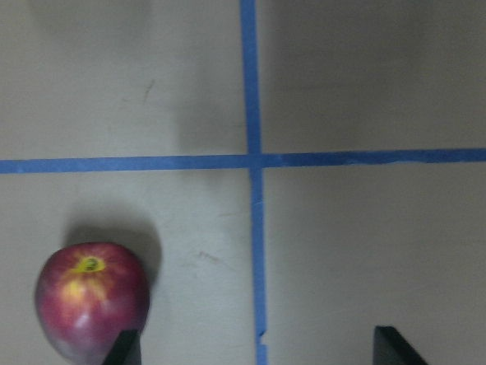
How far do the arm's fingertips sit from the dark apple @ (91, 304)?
12.5 centimetres.
